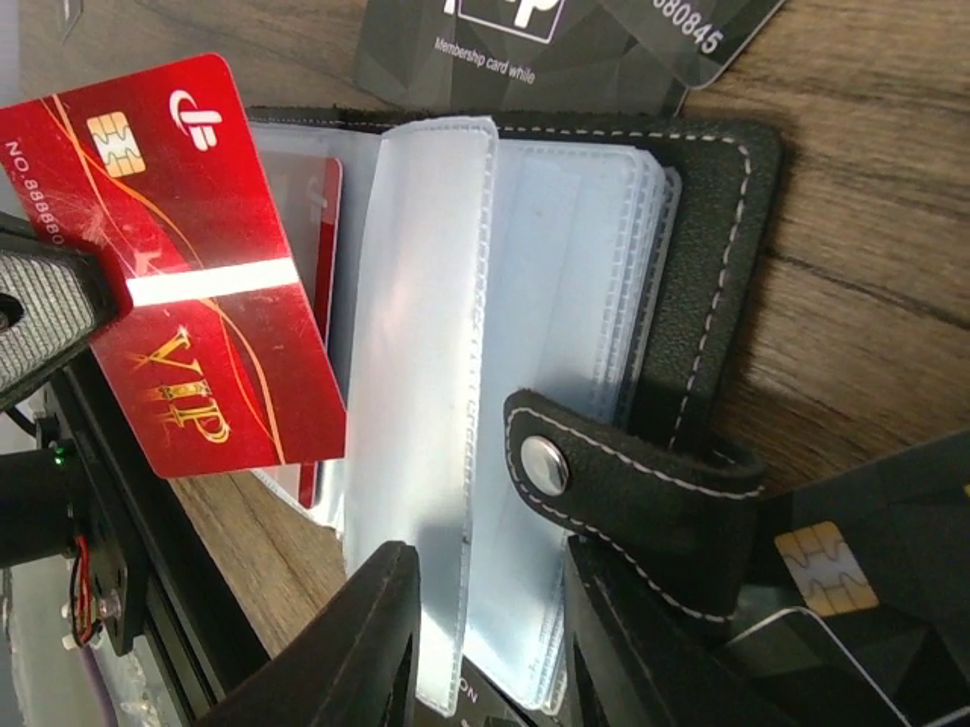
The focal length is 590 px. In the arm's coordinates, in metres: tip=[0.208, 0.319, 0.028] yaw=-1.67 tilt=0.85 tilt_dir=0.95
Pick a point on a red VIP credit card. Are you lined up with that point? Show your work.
Red VIP credit card: pixel (137, 170)
Going straight down, the gripper lands at: (529, 561)
Error right in the image ≈ -0.064 m
Error up in the image ≈ 0.071 m
Image right, in the arm's axes = (cos(yaw), sin(yaw)) = (cos(-1.67), sin(-1.67)) = (-0.099, -0.995)
Image up, in the arm's axes = (-sin(yaw), cos(yaw)) = (0.995, -0.099)
Move = error right × image right + error up × image up = -0.064 × (-0.099, -0.995) + 0.071 × (0.995, -0.099) = (0.077, 0.057) m
Goal = tip + move = (0.208, 0.319) + (0.077, 0.057) = (0.285, 0.376) m
Length of the move = √(0.077² + 0.057²) = 0.096 m
Lined up (within 0.02 m)? 0.096 ≥ 0.02, so no
